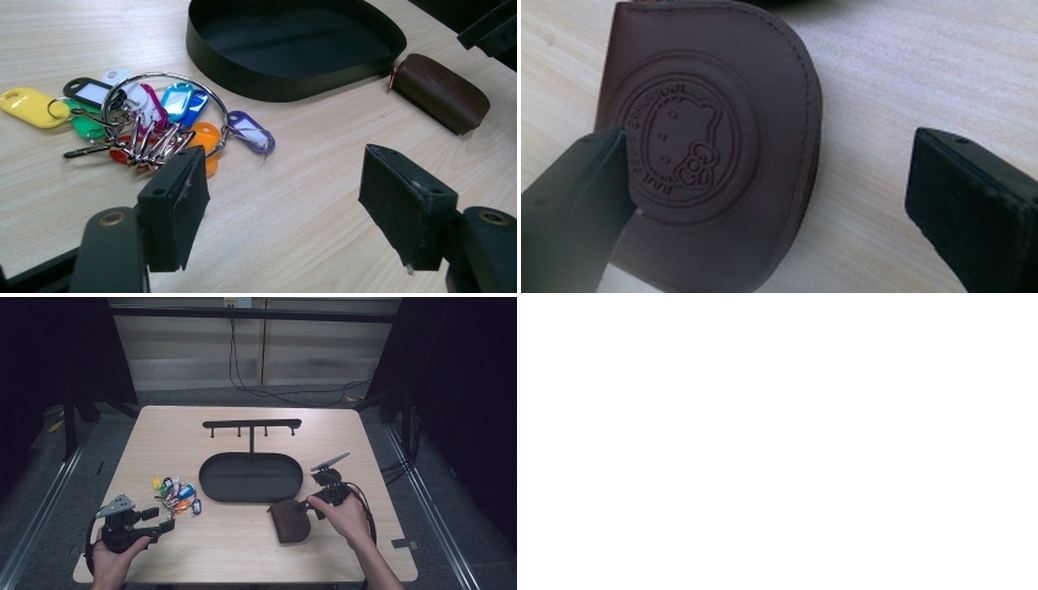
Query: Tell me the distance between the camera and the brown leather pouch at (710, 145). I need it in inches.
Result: 5.5 inches
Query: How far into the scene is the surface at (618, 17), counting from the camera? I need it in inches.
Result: 5.7 inches
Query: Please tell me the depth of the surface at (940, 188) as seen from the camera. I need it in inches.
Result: 3.6 inches
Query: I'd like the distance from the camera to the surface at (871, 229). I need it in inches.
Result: 6.3 inches
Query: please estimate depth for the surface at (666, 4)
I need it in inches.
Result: 5.6 inches
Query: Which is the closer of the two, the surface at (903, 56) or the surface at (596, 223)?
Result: the surface at (596, 223)
